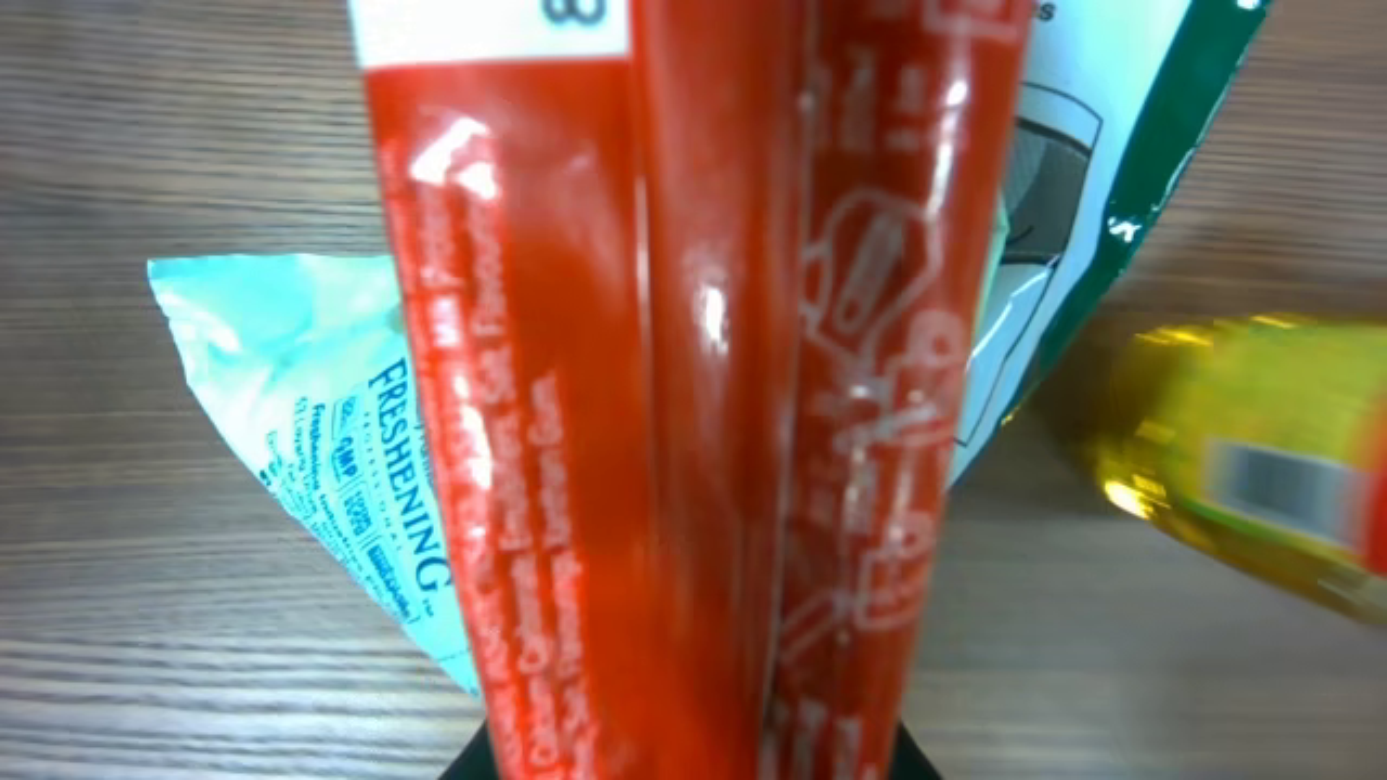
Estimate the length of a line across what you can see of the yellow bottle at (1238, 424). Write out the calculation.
Physical size ≈ 6.1 cm
Edges: (1238, 323), (1238, 566)
Size in pixels = 566 − 323 = 243 px
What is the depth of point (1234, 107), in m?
0.198
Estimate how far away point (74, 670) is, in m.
0.196
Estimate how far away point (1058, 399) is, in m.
0.203
